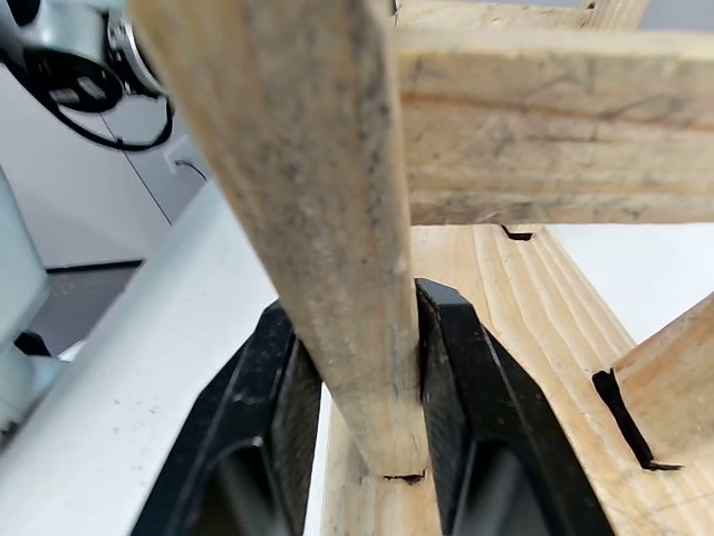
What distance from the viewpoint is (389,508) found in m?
0.11

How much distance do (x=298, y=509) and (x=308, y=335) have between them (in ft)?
0.11

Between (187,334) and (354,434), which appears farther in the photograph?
(187,334)

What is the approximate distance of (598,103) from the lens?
0.05m

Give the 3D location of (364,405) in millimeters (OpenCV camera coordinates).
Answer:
(1, 30, 82)

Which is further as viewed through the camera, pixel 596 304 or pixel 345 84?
pixel 596 304

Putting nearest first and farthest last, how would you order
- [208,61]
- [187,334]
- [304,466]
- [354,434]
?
[208,61] < [304,466] < [354,434] < [187,334]

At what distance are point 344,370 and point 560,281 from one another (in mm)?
185

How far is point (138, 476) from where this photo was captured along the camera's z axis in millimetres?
155

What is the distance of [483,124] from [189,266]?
278mm

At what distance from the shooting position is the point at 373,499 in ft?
0.37

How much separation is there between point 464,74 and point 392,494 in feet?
0.40

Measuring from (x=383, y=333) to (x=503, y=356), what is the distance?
0.02 metres

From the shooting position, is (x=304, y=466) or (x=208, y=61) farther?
(x=304, y=466)

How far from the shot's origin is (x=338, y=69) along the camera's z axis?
0.122 feet

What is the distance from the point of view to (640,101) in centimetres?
4.6

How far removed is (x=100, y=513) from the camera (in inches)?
5.69

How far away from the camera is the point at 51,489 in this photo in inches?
6.06

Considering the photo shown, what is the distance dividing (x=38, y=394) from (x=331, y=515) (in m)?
0.20

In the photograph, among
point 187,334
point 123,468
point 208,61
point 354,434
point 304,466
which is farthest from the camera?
point 187,334

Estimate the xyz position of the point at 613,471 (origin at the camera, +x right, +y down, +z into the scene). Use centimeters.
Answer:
(9.1, 6.8, 12.1)

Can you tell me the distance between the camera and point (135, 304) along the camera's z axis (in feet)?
0.81

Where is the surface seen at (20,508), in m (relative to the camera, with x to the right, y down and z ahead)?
(-0.154, 0.103, 0.148)
